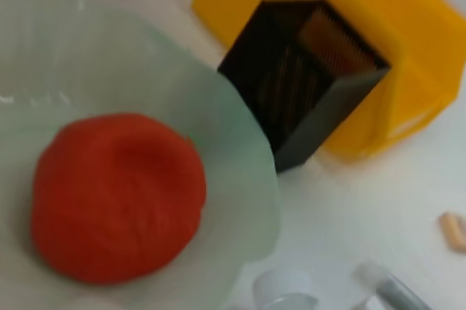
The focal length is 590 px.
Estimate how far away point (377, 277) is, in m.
0.424
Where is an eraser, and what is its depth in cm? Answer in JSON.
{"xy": [456, 232], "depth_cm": 49.6}
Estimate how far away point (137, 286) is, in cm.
31.2
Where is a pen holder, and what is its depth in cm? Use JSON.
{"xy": [304, 81], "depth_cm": 36.4}
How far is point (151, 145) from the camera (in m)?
0.297
